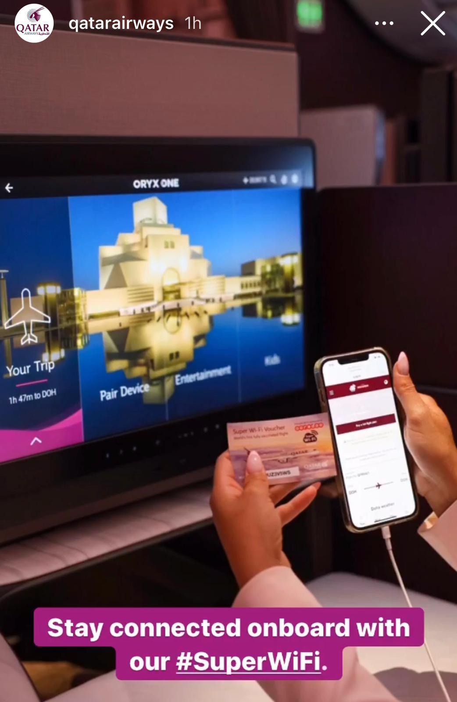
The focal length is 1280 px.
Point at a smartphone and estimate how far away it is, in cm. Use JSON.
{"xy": [366, 439], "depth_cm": 106.6}
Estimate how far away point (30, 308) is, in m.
1.105
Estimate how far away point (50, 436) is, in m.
1.138
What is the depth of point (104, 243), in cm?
115.7
